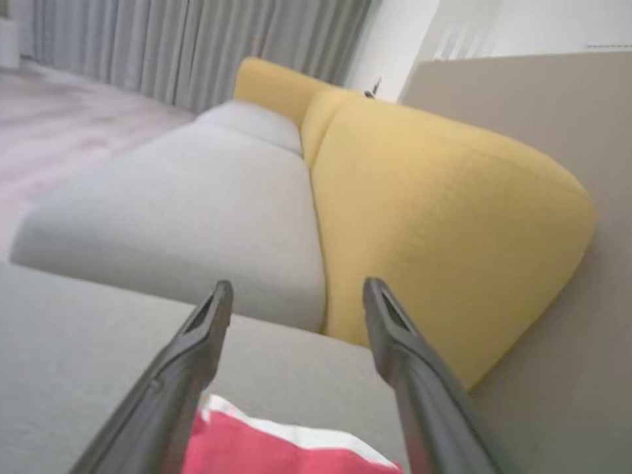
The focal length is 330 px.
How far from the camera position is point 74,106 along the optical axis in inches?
84.69

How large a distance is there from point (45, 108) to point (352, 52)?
2.577m

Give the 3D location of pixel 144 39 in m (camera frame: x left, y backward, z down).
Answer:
(1.576, -2.982, -1.814)

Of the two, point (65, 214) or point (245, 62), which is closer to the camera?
point (65, 214)

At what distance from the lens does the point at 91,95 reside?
251.6cm

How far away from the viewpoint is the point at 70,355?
26.6 cm

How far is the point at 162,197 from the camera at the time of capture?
631 millimetres

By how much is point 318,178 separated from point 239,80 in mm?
1873

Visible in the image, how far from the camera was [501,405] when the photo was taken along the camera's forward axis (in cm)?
58.4

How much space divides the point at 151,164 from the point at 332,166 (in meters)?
0.545

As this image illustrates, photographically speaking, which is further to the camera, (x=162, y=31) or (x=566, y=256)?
(x=162, y=31)

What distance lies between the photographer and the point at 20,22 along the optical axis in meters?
2.570

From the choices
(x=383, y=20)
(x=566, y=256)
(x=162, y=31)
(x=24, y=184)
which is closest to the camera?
(x=566, y=256)

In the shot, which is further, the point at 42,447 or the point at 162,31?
the point at 162,31

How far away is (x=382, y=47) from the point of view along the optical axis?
2.247 m

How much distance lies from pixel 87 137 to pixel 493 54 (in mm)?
2039

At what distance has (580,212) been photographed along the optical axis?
1.594 feet

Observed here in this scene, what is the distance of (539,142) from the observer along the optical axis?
2.375ft

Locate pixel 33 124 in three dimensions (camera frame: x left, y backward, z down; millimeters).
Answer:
(1502, -1642, -604)

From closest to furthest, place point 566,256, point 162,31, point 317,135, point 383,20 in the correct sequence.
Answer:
point 566,256
point 317,135
point 383,20
point 162,31

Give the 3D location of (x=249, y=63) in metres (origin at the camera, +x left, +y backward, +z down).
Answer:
(0.528, -2.645, -1.372)

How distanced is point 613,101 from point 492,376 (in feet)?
1.744

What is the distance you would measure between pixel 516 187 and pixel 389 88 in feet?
5.036
